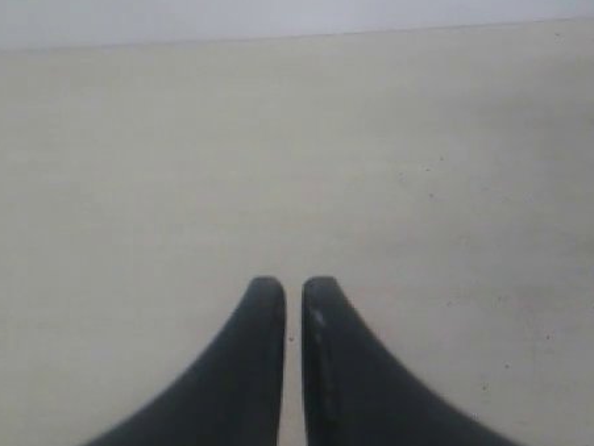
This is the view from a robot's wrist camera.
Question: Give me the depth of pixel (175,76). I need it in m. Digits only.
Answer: 0.607

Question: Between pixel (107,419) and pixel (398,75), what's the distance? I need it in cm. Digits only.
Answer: 37.6

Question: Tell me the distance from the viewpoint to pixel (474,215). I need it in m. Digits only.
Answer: 0.405

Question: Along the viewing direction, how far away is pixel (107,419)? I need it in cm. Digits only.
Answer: 31.7

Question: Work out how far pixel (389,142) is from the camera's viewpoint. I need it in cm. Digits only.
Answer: 47.9

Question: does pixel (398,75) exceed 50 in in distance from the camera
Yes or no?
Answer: No

